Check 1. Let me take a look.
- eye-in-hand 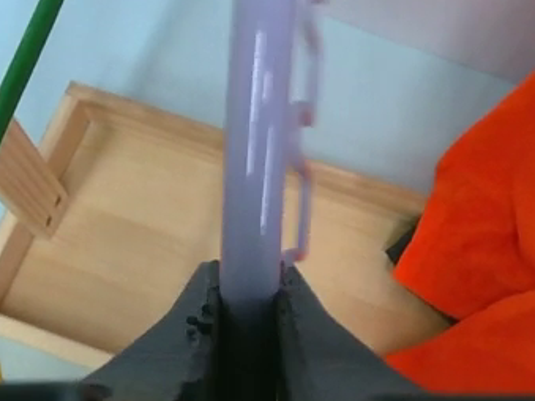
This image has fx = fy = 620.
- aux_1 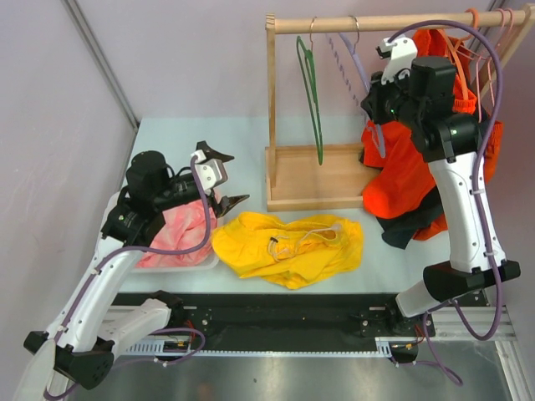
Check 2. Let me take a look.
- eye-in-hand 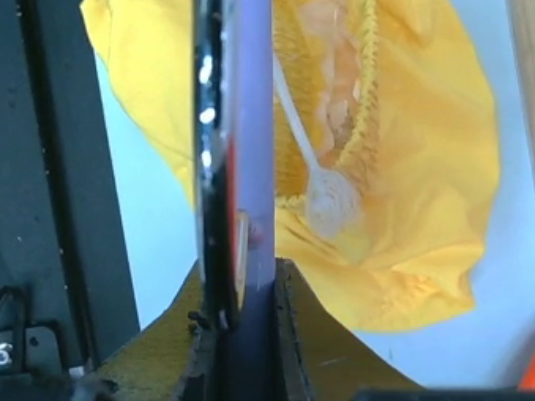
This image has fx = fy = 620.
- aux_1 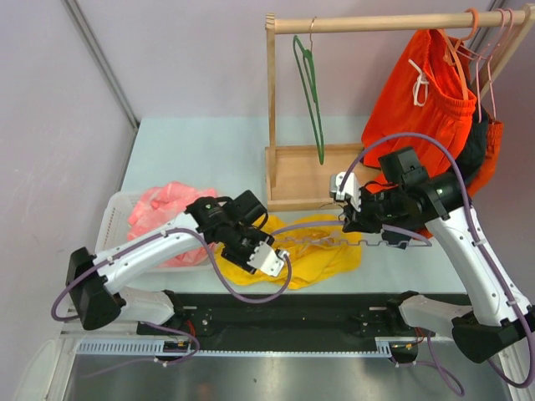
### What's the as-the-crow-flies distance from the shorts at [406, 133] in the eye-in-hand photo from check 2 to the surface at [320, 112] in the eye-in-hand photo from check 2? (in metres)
0.059 m.

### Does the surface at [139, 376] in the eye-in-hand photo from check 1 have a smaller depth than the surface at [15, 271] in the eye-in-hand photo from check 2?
Yes.

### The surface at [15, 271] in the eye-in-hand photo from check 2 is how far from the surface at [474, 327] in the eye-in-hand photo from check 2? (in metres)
0.310 m.

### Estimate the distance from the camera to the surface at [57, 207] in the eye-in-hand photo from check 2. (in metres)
0.406 m.

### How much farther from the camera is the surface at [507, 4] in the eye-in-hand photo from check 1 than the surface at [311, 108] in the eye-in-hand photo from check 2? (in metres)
0.236 m.

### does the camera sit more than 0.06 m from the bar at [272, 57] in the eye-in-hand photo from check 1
Yes.

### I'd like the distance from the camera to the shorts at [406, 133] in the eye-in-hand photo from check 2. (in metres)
0.368 m.

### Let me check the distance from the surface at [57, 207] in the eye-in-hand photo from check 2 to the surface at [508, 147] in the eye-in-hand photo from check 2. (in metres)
0.302 m.

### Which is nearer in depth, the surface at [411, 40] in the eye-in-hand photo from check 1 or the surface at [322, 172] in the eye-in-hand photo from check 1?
The surface at [322, 172] in the eye-in-hand photo from check 1.

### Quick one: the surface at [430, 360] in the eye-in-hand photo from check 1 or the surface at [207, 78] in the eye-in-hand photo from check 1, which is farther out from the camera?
The surface at [207, 78] in the eye-in-hand photo from check 1.

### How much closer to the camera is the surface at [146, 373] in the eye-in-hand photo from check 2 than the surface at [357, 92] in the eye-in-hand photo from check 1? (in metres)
0.578 m.

